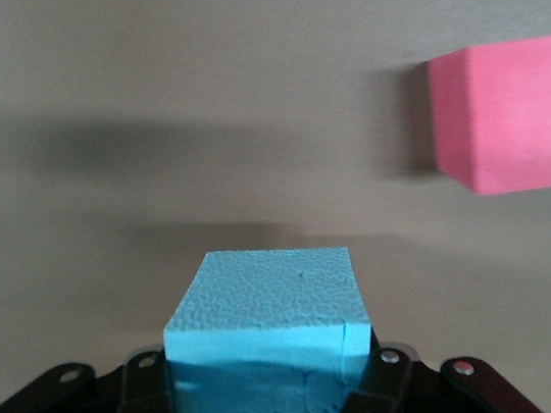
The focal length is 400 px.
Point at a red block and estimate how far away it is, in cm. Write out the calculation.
Position in the image: (533, 112)
Edge pixels: (525, 39), (542, 187)
Span in the image = sqrt((542 - 525)^2 + (187 - 39)^2) = 149 px
Actual span: about 5.8 cm
Distance = focal length * actual span / span in the image = 400 * 5.8 / 149 = 15.6 cm
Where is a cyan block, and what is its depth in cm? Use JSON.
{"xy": [266, 320], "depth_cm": 11.6}
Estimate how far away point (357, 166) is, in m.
0.22
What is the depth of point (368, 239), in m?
0.23
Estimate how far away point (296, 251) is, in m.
0.17
